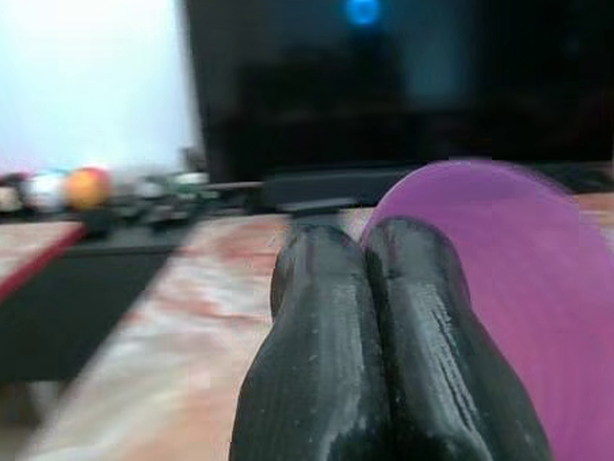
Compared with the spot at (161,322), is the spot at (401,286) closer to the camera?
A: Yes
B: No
A
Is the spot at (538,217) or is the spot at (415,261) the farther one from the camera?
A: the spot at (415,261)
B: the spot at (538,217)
B
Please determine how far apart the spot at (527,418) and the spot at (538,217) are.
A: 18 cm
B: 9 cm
B
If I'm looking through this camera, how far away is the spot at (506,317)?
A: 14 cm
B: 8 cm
A
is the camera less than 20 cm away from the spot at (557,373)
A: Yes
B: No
A
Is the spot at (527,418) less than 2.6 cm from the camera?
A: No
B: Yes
A
